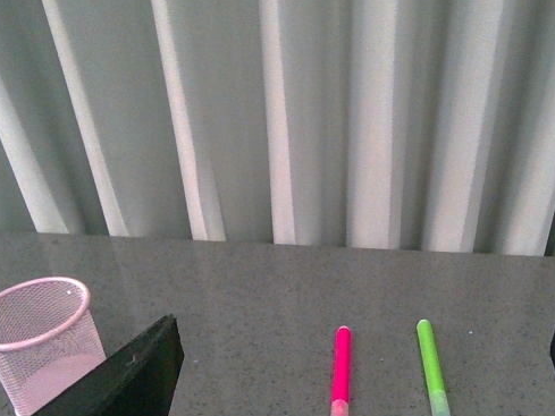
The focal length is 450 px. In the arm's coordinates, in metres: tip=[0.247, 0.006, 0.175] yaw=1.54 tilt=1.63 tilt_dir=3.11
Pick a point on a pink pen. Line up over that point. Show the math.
Pink pen: pixel (341, 400)
Going straight down, the gripper lands: below the image
Error right in the image ≈ 0.002 m
Error up in the image ≈ 0.214 m
Image right, in the arm's axes = (cos(yaw), sin(yaw)) = (cos(1.54), sin(1.54)) = (0.031, 1.000)
Image up, in the arm's axes = (-sin(yaw), cos(yaw)) = (-1.000, 0.031)
Move = error right * image right + error up * image up = 0.002 * (0.031, 1.000) + 0.214 * (-1.000, 0.031) = (-0.214, 0.009) m
Goal = tip + move = (0.247, 0.006) + (-0.214, 0.009) = (0.033, 0.015) m
Length of the move = sqrt((-0.214)^2 + 0.009^2) = 0.214 m
Already lined up (within 0.02 m)? 0.214 >= 0.02, so no
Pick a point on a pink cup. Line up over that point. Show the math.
Pink cup: pixel (33, 341)
Going straight down, the gripper lands: below the image
Error right in the image ≈ -0.220 m
Error up in the image ≈ 0.172 m
Image right, in the arm's axes = (cos(yaw), sin(yaw)) = (cos(1.54), sin(1.54)) = (0.031, 1.000)
Image up, in the arm's axes = (-sin(yaw), cos(yaw)) = (-1.000, 0.031)
Move = error right * image right + error up * image up = -0.220 * (0.031, 1.000) + 0.172 * (-1.000, 0.031) = (-0.179, -0.215) m
Goal = tip + move = (0.247, 0.006) + (-0.179, -0.215) = (0.068, -0.209) m
Length of the move = sqrt((-0.179)^2 + (-0.215)^2) = 0.280 m
Already lined up (within 0.02 m)? 0.280 >= 0.02, so no
